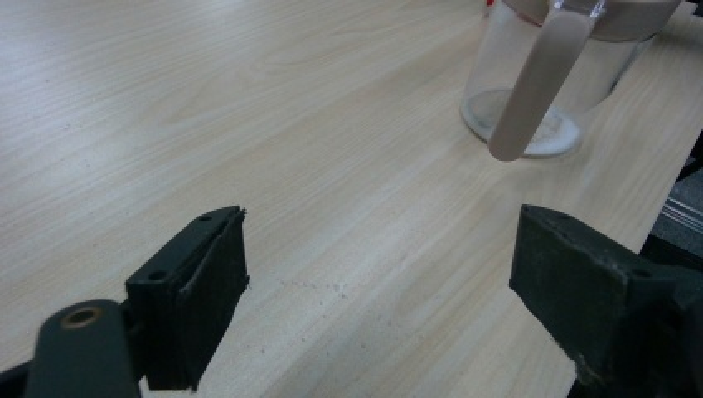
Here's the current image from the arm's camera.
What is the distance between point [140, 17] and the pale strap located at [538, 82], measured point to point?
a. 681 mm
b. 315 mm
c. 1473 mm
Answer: b. 315 mm
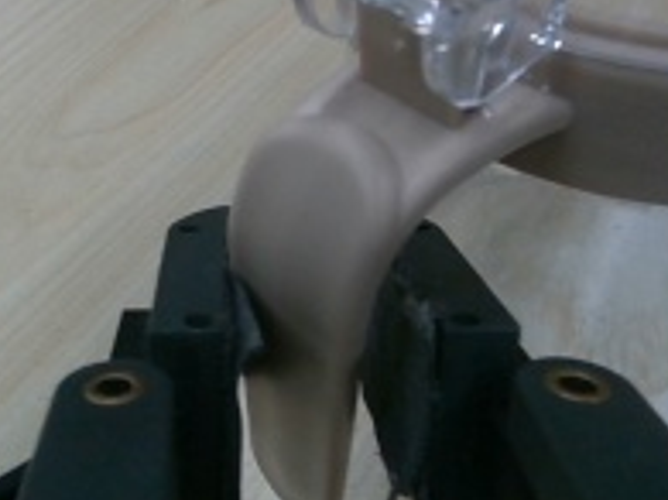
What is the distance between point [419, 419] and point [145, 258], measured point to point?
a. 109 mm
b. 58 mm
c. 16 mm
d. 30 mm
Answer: a. 109 mm
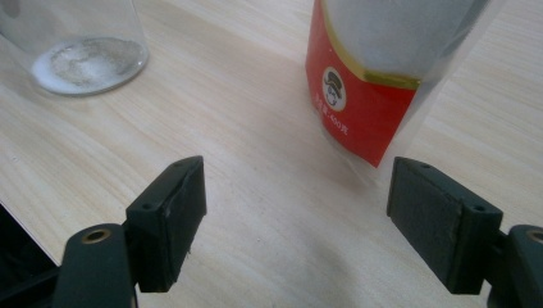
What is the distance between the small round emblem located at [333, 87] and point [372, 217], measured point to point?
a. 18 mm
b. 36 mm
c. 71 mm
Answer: c. 71 mm
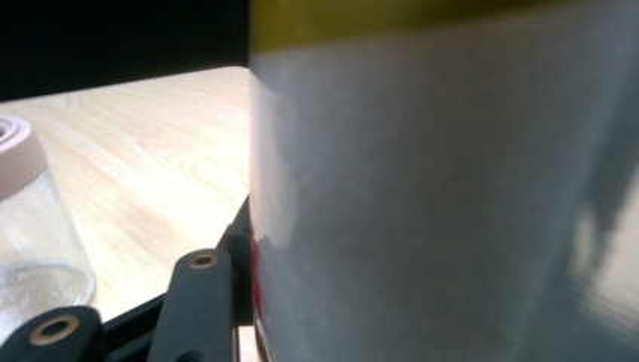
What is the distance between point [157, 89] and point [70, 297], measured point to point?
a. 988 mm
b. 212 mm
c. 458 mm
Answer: c. 458 mm
